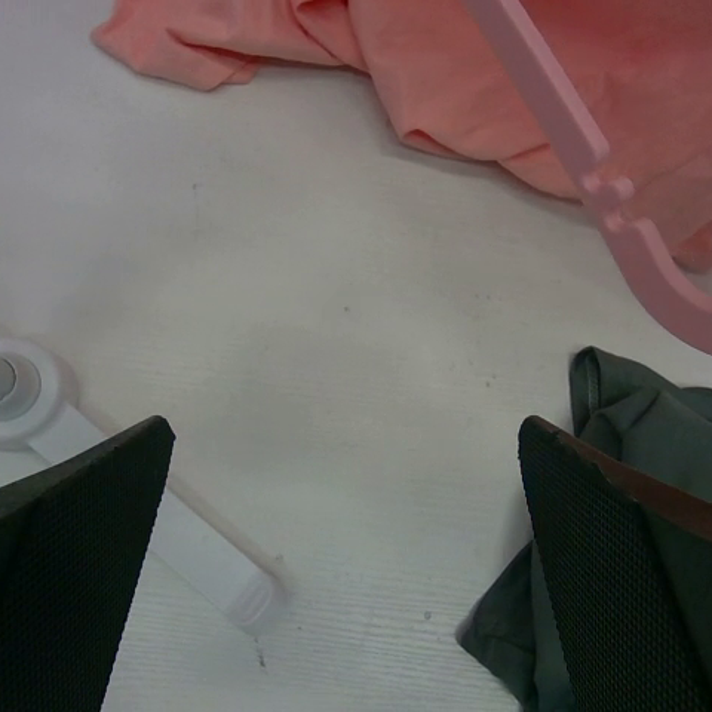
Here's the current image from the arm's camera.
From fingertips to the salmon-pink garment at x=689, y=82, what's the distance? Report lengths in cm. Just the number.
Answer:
32.2
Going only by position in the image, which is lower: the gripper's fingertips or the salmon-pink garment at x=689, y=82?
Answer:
the gripper's fingertips
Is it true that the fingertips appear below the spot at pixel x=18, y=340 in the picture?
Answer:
yes
